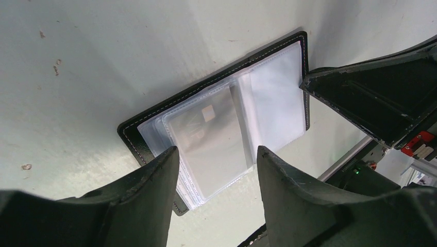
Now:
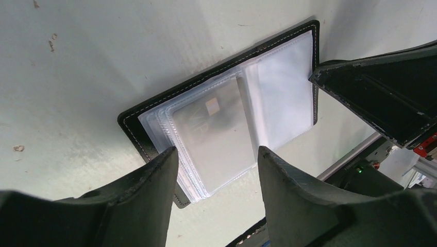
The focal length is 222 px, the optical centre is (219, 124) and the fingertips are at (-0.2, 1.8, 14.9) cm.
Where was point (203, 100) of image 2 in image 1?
[199, 107]
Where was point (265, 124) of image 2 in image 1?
[259, 131]
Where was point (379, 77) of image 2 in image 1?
[364, 83]
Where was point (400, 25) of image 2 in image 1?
[383, 31]
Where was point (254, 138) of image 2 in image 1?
[248, 145]
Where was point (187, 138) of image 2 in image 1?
[184, 144]
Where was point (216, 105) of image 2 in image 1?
[211, 112]
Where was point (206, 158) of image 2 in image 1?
[201, 164]
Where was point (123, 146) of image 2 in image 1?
[125, 160]
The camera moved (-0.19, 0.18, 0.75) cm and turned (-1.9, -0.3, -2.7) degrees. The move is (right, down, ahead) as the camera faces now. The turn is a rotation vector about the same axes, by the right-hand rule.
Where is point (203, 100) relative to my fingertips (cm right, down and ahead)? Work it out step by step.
In image 1: (199, 107)
Lens distortion: small
Corrected for the turn = (199, 107) rotated by (1.9, 0.3, 2.7) degrees = (201, 99)
Shift in x = 201 − 203 = -2 px, too small to triangulate
Estimated depth ≈ 14.5 cm
Right of the camera = (x − centre x) × depth ÷ focal length = (203 − 219) × 14.5 ÷ 222 = -1.0 cm
Down from the camera = (y − centre y) × depth ÷ focal length = (100 − 124) × 14.5 ÷ 222 = -1.6 cm
Offset = (right, down, depth) − fingertips = (-1.0, -1.6, 14.5) − (-0.2, 1.8, 14.9) = (-0.8, -3.4, -0.4) cm
If I closed now, would that point be between the fingertips? no
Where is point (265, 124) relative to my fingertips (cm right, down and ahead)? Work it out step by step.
In image 1: (259, 131)
Lens distortion: small
Corrected for the turn = (259, 131) rotated by (1.9, 0.3, 2.7) degrees = (260, 126)
Shift in x = 260 − 265 = -5 px, too small to triangulate
Estimated depth ≈ 19.2 cm
Right of the camera = (x − centre x) × depth ÷ focal length = (265 − 219) × 19.2 ÷ 222 = 4.0 cm
Down from the camera = (y − centre y) × depth ÷ focal length = (124 − 124) × 19.2 ÷ 222 = 0.0 cm
Offset = (right, down, depth) − fingertips = (4.0, 0.0, 19.2) − (-0.2, 1.8, 14.9) = (4.2, -1.8, 4.3) cm
If I closed now, would that point be between the fingertips? no
